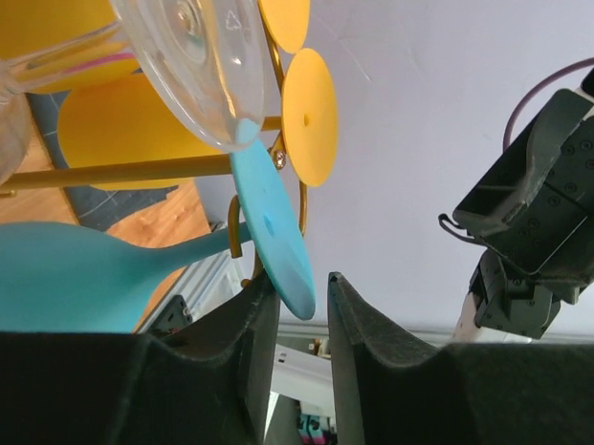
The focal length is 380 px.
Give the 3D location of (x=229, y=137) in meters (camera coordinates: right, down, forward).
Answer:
(-0.017, -0.022, 0.095)

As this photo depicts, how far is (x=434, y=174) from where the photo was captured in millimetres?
633

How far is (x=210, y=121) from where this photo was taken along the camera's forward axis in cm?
8.8

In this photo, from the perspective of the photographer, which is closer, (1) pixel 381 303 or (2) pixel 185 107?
(2) pixel 185 107

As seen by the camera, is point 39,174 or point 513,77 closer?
point 39,174

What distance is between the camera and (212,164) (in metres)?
0.18

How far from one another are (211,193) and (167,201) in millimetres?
138

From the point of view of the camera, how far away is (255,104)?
118mm

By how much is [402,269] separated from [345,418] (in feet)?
2.32

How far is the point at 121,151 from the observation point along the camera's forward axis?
22.9 centimetres

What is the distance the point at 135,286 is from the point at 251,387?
0.262ft

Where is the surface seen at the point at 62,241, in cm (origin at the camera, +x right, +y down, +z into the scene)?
(-8.6, 0.7, 13.6)

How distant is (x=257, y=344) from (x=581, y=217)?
226 millimetres

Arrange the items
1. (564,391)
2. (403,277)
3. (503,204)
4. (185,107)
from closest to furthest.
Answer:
(564,391) → (185,107) → (503,204) → (403,277)

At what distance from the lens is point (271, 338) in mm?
130

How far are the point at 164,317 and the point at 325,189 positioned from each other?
1.171 feet

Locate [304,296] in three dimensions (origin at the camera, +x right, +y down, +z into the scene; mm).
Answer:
(3, 29, 146)

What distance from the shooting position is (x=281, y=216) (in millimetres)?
158

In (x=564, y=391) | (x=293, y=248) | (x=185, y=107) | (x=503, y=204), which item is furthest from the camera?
(x=503, y=204)

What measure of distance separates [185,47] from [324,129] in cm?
16.0

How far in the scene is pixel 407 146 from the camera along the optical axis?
0.62 meters

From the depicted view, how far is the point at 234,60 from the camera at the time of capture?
0.11 m
